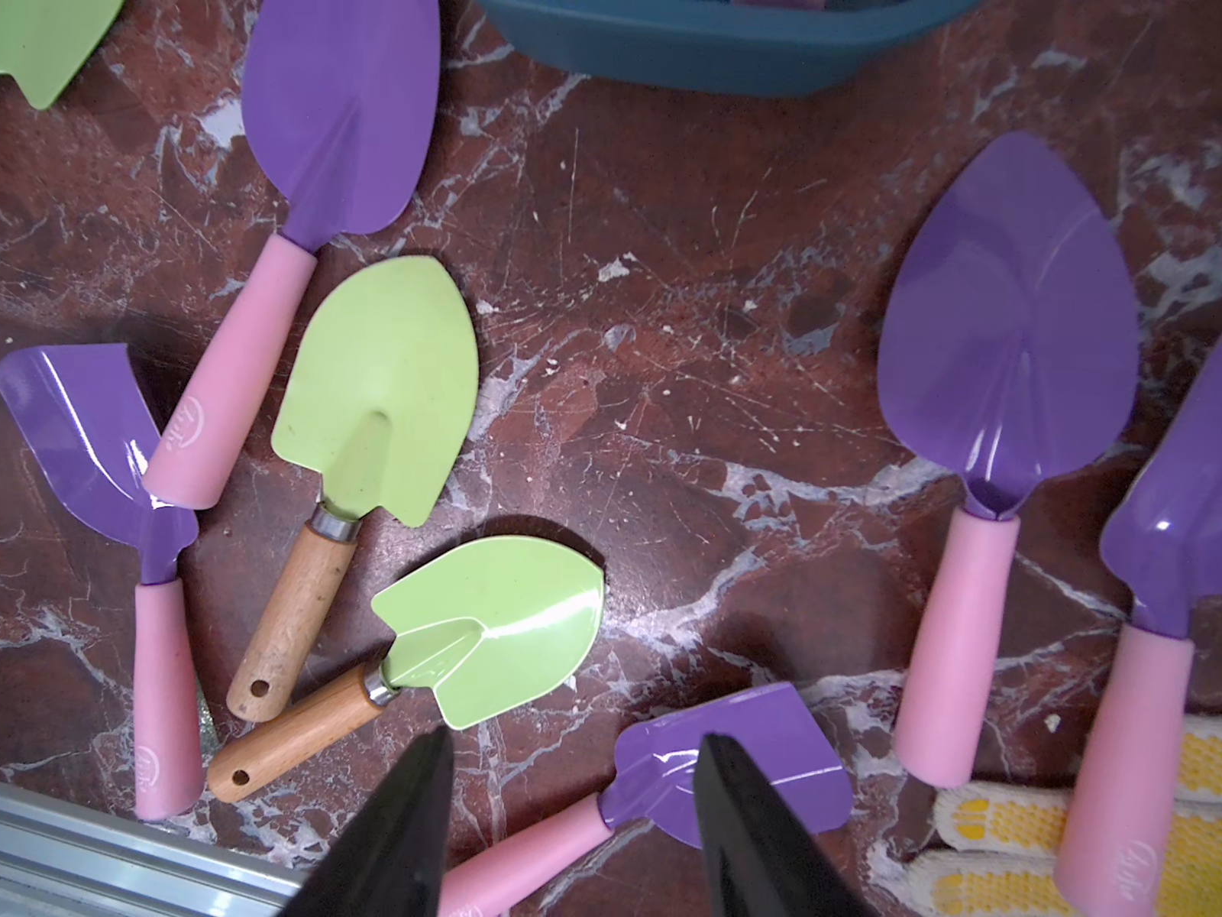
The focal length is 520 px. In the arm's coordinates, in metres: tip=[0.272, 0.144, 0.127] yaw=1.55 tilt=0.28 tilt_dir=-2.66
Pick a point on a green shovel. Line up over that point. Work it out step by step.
Green shovel: at (34, 40)
Spot straight below the gripper: (615, 524)
Error right in the picture ≈ -0.223 m
Error up in the picture ≈ 0.172 m
Picture right, in the arm's axes = (cos(yaw), sin(yaw)) = (cos(1.55), sin(1.55)) = (0.021, 1.000)
Picture up, in the arm's axes = (-sin(yaw), cos(yaw)) = (-1.000, 0.021)
Move = error right × picture right + error up × picture up = -0.223 × (0.021, 1.000) + 0.172 × (-1.000, 0.021) = (-0.177, -0.219) m
New position = tip + move = (0.272, 0.144) + (-0.177, -0.219) = (0.095, -0.075) m
Distance to move = √((-0.177)² + (-0.219)²) = 0.282 m
Lined up already (within 0.02 m)? 0.282 ≥ 0.02, so no
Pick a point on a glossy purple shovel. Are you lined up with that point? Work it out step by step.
Glossy purple shovel: at (70, 390)
Spot straight below the gripper: (615, 524)
Error right in the picture ≈ -0.221 m
Error up in the picture ≈ 0.050 m
Picture right, in the arm's axes = (cos(yaw), sin(yaw)) = (cos(1.55), sin(1.55)) = (0.021, 1.000)
Picture up, in the arm's axes = (-sin(yaw), cos(yaw)) = (-1.000, 0.021)
Move = error right × picture right + error up × picture up = -0.221 × (0.021, 1.000) + 0.050 × (-1.000, 0.021) = (-0.055, -0.220) m
New position = tip + move = (0.272, 0.144) + (-0.055, -0.220) = (0.217, -0.076) m
Distance to move = √((-0.055)² + (-0.220)²) = 0.227 m
Lined up (within 0.02 m)? 0.227 ≥ 0.02, so no
